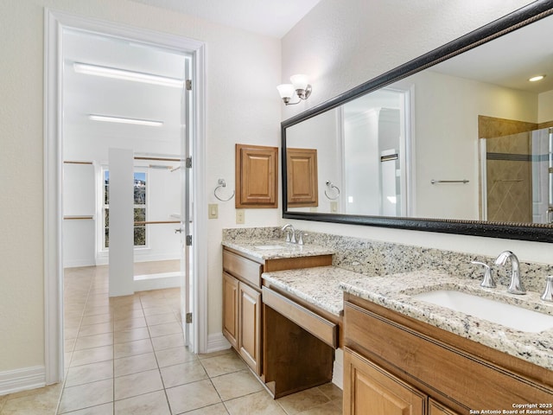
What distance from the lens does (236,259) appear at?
2.39 m

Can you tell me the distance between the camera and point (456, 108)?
1417mm

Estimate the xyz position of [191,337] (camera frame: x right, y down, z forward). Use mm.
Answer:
(-699, 1068, 2635)

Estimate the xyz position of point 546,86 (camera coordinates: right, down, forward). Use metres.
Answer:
(0.95, -0.43, 1.13)

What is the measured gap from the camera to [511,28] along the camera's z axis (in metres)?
1.20

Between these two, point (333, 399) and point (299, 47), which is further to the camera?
point (299, 47)

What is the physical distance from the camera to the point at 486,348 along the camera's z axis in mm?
777

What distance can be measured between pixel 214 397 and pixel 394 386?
4.50 ft

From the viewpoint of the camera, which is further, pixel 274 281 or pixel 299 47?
pixel 299 47

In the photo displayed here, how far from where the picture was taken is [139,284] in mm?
4375

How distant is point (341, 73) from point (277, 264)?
1.33 metres

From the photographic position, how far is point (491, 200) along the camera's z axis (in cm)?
127

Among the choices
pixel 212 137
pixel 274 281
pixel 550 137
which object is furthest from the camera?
pixel 212 137

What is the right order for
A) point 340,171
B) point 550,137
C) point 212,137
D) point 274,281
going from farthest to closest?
point 212,137 → point 340,171 → point 274,281 → point 550,137

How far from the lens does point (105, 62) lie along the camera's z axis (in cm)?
316

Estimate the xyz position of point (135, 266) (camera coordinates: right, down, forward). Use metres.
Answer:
(-2.64, 1.11, 5.99)

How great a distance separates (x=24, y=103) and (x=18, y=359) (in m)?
1.65

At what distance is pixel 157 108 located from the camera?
4.84 m

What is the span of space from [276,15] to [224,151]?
115 centimetres

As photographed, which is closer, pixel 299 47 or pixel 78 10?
pixel 78 10

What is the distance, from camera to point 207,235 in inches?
103

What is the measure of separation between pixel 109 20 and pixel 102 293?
3364 mm

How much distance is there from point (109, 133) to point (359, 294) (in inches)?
244
